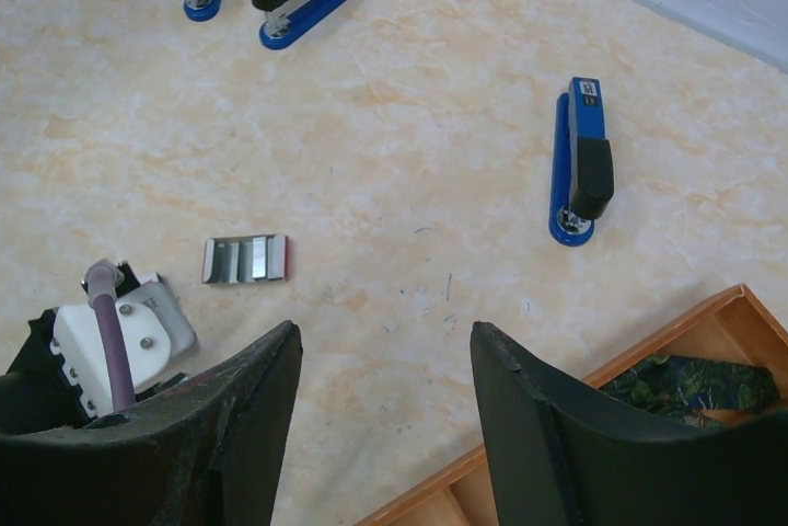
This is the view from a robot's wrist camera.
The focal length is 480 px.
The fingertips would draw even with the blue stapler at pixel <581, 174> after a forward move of 202 mm.
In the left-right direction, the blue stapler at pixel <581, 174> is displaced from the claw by 142 mm right.
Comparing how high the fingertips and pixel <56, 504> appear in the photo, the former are higher.
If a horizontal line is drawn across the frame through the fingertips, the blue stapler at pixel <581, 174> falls above it.
